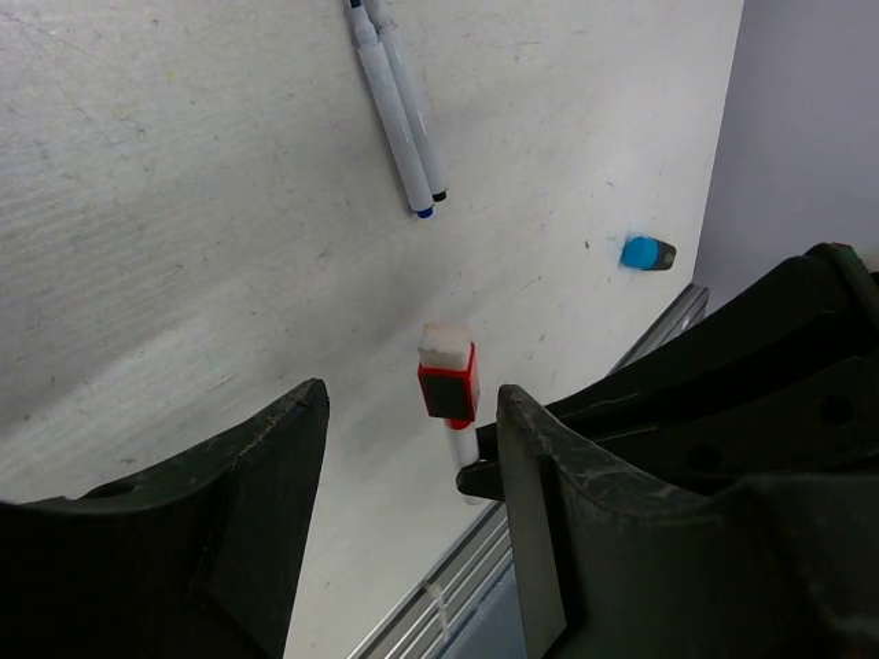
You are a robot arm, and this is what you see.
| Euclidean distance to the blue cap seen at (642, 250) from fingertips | 34.8 centimeters |
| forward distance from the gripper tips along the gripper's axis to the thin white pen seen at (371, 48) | 10.9 centimeters |
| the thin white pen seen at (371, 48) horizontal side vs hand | left |
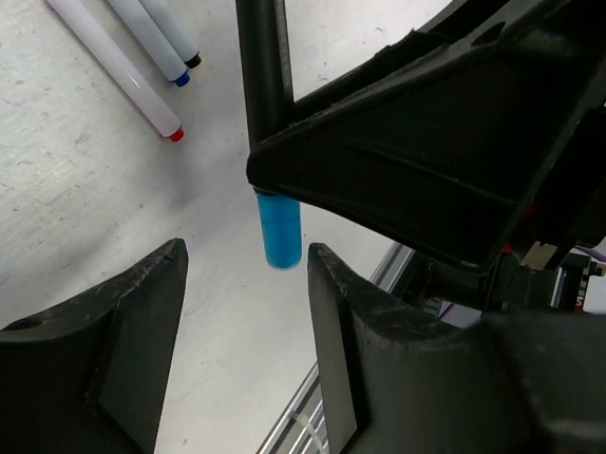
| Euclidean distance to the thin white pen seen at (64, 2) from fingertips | 10.8 centimeters |
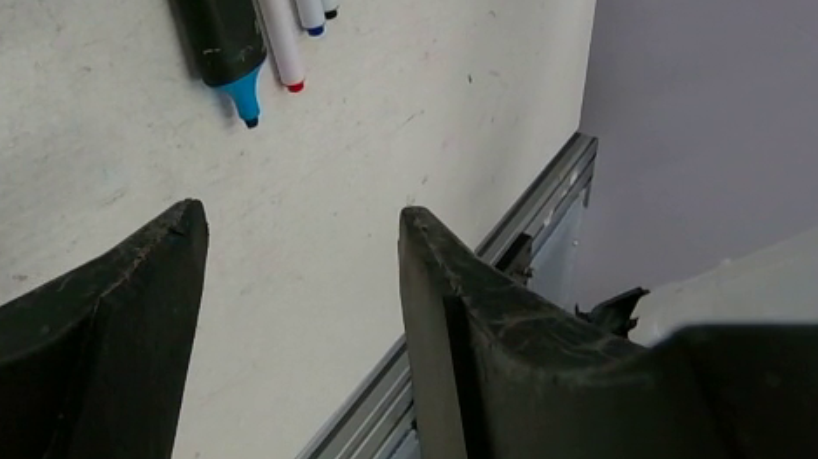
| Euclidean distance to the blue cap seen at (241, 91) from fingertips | 10.0 centimeters |
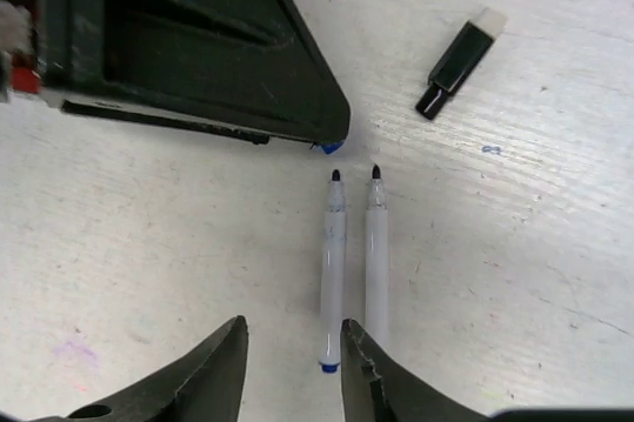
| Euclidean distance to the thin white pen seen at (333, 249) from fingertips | 6.0 centimeters |
